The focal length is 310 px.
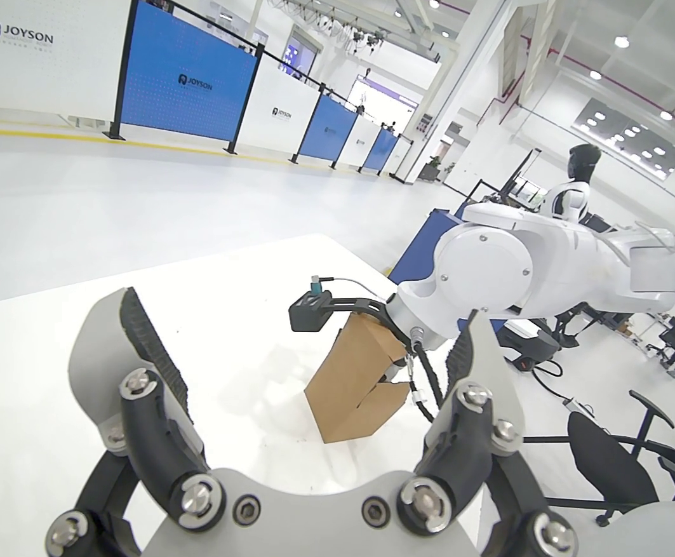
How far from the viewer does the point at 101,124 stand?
243.5 cm

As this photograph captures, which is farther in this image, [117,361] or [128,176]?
[128,176]

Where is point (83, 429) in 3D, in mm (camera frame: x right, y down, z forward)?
(-230, 137, 239)

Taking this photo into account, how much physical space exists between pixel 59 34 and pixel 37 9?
0.183 metres

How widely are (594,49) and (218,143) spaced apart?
235.22 inches

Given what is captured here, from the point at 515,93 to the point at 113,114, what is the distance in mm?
6965

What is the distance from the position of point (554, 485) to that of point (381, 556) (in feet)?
7.091

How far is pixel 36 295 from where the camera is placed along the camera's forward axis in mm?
322

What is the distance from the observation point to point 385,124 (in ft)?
20.019

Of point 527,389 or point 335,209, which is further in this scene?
point 335,209

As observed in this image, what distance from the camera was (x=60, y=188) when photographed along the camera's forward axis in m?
1.573

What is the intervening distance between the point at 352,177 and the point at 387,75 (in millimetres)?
2227

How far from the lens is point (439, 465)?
68 millimetres

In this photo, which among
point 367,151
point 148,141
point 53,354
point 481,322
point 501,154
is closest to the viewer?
point 481,322

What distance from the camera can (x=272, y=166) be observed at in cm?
392.1

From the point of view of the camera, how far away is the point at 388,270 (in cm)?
295.3

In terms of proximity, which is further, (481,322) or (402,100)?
(402,100)

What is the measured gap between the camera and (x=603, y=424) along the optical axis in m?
2.419

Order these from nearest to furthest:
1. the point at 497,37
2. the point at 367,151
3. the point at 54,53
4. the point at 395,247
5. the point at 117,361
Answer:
the point at 117,361 < the point at 54,53 < the point at 395,247 < the point at 497,37 < the point at 367,151

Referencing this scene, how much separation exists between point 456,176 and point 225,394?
7.433m

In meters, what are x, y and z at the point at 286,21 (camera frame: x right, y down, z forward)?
(-0.854, -4.355, 5.187)

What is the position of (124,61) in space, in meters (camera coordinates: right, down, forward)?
(-1.676, -1.724, 2.255)

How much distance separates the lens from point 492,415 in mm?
80
